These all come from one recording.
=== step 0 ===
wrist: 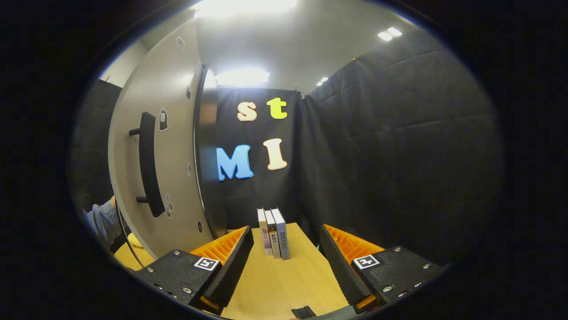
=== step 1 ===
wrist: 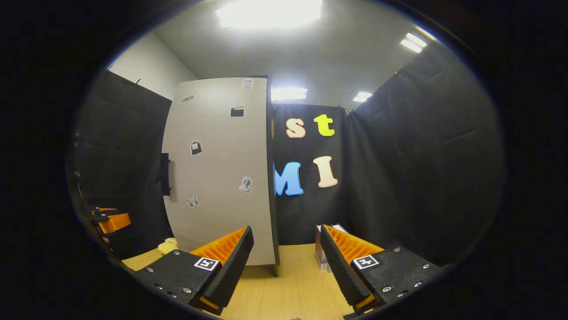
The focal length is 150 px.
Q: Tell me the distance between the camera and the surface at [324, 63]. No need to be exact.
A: Its depth is about 173 centimetres.
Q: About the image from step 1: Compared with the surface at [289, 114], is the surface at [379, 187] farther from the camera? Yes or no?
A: no
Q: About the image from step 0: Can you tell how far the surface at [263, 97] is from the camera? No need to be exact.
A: Approximately 123 centimetres.
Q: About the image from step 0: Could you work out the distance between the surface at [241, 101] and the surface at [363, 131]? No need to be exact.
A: ~104 centimetres
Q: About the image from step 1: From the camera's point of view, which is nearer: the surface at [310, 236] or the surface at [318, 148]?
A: The surface at [310, 236] is nearer.
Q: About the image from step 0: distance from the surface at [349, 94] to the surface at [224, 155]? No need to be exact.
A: Somewhere around 98 centimetres.
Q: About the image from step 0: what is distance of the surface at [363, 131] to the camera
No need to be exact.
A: Roughly 64 centimetres.
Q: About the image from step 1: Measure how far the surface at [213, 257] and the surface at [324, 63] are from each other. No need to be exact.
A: My estimate is 254 centimetres.
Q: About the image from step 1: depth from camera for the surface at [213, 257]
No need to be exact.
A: It's 7 centimetres away.
